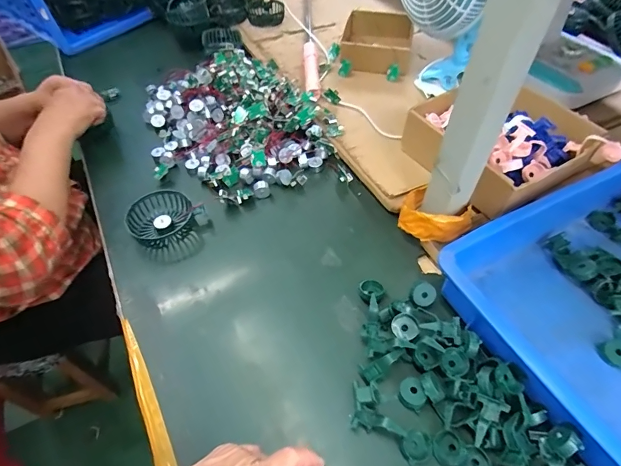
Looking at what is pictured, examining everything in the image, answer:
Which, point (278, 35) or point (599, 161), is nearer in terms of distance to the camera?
point (599, 161)

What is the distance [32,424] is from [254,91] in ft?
3.369

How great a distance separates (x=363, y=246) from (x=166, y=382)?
0.289 metres

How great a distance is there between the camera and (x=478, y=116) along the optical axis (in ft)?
1.265

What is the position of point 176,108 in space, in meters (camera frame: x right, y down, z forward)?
(-0.232, -0.215, 0.672)

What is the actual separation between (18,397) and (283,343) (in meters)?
0.942

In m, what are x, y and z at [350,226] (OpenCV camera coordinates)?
(0.057, -0.009, 0.548)

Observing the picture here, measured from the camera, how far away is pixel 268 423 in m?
0.392

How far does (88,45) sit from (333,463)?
0.994 m

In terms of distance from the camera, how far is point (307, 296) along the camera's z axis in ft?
1.590

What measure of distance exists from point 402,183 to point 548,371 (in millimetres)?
287

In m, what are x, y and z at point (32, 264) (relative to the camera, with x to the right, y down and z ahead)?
(-0.368, 0.042, 0.514)

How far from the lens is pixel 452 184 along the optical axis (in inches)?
17.91

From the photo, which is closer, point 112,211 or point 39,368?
point 112,211

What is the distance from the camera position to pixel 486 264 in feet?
1.573

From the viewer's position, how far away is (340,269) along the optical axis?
1.650 feet

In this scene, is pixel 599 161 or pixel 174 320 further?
pixel 599 161

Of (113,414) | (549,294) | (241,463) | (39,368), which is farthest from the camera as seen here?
(113,414)

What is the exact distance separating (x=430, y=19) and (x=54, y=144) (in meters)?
0.616

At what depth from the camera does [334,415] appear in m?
0.393

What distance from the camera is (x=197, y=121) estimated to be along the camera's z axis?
664 millimetres

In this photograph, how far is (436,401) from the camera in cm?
38.2

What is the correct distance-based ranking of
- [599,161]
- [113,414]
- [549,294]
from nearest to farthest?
[549,294] < [599,161] < [113,414]
